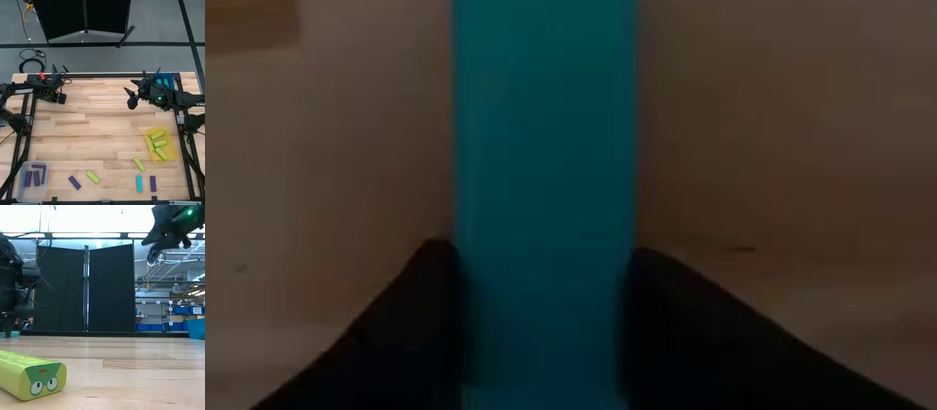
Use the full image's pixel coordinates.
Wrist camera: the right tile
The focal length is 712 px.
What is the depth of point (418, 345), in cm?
7.2
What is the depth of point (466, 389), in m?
0.091
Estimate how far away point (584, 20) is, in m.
0.085
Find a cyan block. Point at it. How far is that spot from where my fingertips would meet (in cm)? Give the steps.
Where the fingertips would meet: at (544, 280), depth ≈ 11.0 cm
Cyan block: at (541, 129), depth ≈ 8.6 cm
Ahead = object depth - fingertip depth = 8.6 - 11.0 = -2.4 cm
Right of the fingertips ≈ -0.3 cm
Down from the fingertips ≈ -2.2 cm
Straight-line distance = √(ahead² + right² + down²) = √((-2.4)² + (-0.3)² + (-2.2)²) = 3.3 cm
